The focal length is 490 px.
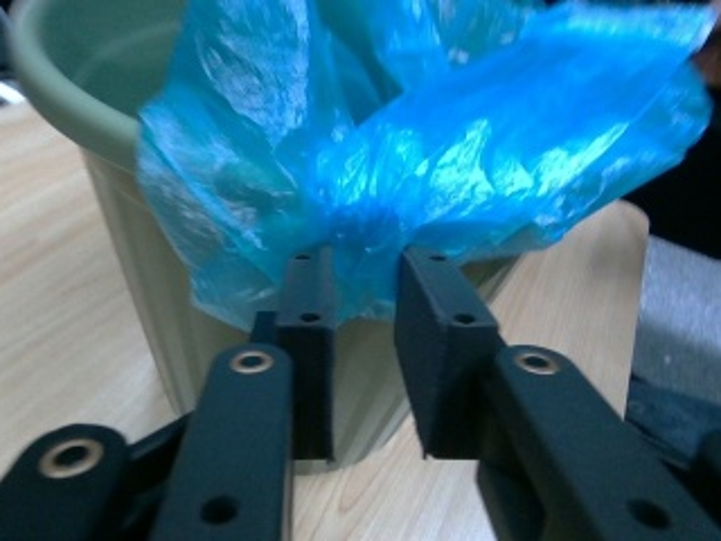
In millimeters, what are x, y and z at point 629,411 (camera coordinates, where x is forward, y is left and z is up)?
(361, -189, -100)

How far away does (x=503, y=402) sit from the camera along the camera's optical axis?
0.069 meters

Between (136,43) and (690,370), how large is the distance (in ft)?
4.543

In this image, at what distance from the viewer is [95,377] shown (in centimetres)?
27.3

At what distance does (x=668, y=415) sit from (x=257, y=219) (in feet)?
1.221

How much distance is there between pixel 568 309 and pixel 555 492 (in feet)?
1.196

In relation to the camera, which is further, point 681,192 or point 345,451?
point 681,192

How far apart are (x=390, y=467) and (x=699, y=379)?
1228 millimetres

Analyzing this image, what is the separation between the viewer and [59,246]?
0.340 m

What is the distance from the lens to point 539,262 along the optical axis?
0.427 m

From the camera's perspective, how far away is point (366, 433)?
23.4 cm

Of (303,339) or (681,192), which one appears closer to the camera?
(303,339)

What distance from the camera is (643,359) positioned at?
4.016 ft

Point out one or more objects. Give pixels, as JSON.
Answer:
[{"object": "bin wall", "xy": [122, 226]}]

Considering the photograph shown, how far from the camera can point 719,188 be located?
3.923 ft

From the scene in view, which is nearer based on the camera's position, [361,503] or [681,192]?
[361,503]

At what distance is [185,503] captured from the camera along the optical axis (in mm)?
47

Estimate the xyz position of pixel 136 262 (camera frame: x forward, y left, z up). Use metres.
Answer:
(0.170, 0.081, 0.003)
